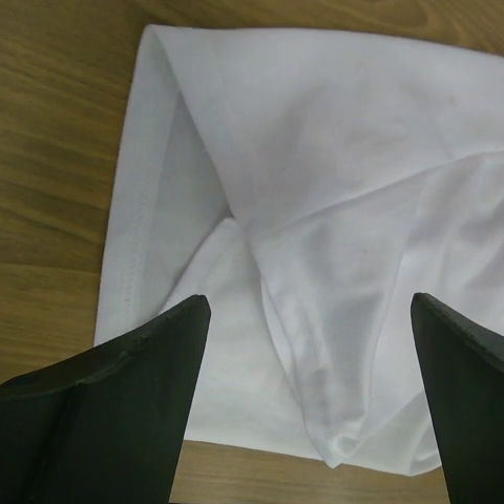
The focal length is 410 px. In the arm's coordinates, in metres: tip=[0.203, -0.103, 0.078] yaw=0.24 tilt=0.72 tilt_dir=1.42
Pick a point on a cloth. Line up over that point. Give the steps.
Cloth: pixel (313, 177)
Where the gripper would land: (273, 263)
Offset right in the image ≈ 0.025 m
Offset up in the image ≈ 0.040 m
Image right, in the arm's axes = (cos(yaw), sin(yaw)) = (cos(0.24), sin(0.24)) = (0.971, 0.238)
Image up, in the arm's axes = (-sin(yaw), cos(yaw)) = (-0.238, 0.971)
Move = offset right × image right + offset up × image up = 0.025 × (0.971, 0.238) + 0.040 × (-0.238, 0.971) = (0.015, 0.045) m
New position = tip + move = (0.203, -0.103) + (0.015, 0.045) = (0.218, -0.058) m
Length of the move = √(0.015² + 0.045²) = 0.047 m
Lined up already (within 0.02 m)? 0.047 ≥ 0.02, so no
